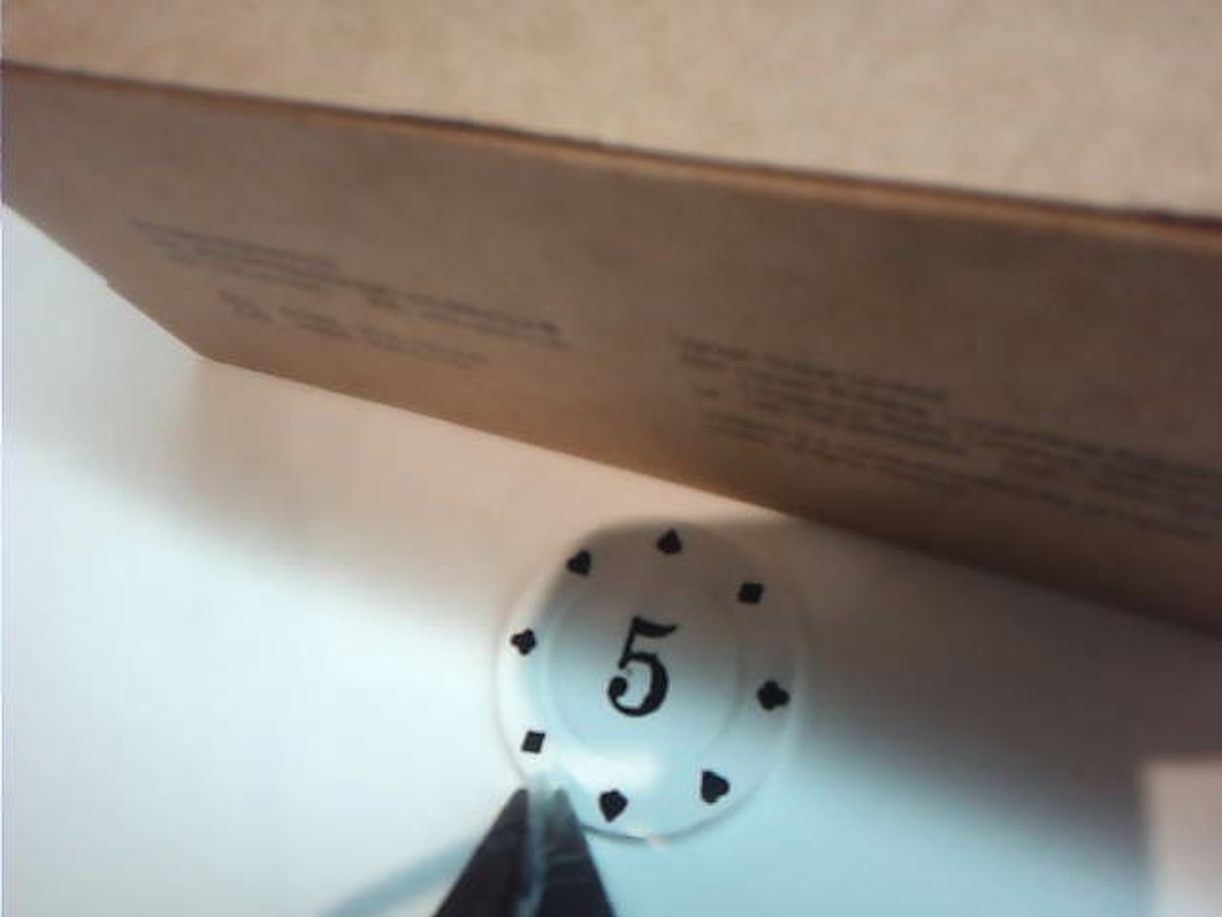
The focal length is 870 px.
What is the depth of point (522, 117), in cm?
5.2
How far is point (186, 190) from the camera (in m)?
0.076
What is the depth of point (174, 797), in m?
0.114
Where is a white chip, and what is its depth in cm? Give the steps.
Pixel: (646, 669)
Edges: (648, 528), (648, 835)
Size in the image = 835 - 528 = 307 px
Physical size ≈ 3.5 cm
Depth = focal length × physical size / size in the image = 870 × 3.5 / 307 = 9.9 cm
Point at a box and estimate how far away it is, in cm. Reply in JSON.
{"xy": [829, 262], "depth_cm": 5.2}
